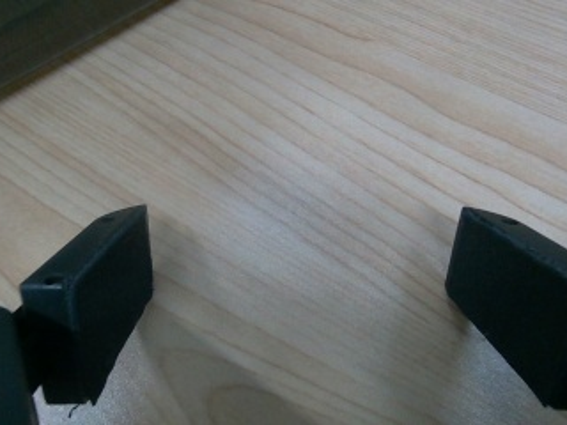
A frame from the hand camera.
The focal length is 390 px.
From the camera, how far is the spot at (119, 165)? 11.8 cm.
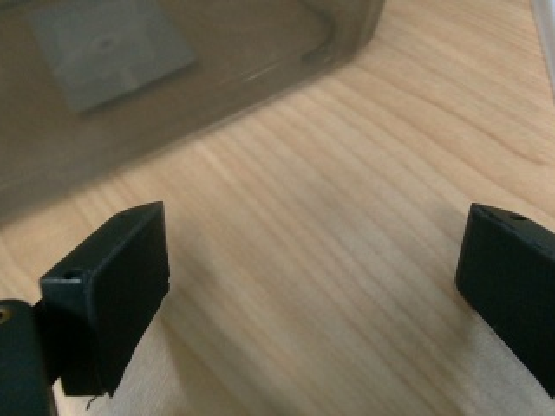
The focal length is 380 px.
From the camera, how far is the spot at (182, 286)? 10.5 cm.
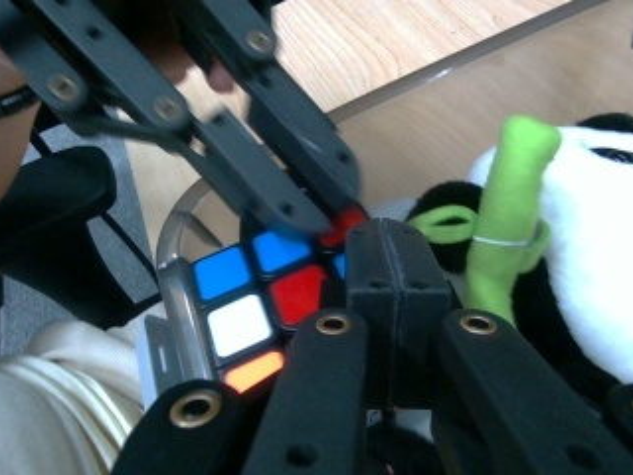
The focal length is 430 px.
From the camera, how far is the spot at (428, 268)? 8.2 cm.
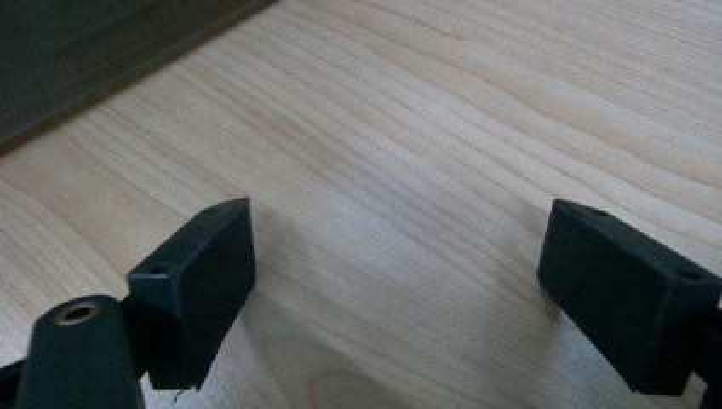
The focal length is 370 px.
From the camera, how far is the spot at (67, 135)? 12.6 cm.
